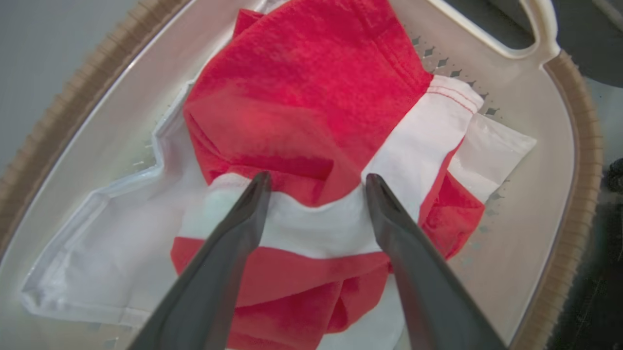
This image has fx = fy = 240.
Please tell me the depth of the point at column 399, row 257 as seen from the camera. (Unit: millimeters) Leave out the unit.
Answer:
74
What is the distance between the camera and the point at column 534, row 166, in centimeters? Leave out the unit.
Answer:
14.6
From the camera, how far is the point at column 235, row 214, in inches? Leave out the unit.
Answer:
3.2
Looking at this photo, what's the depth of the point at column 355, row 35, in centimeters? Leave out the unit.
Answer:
14.4
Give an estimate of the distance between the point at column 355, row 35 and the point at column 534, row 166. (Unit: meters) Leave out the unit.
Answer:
0.142
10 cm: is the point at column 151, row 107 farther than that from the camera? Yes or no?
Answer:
yes
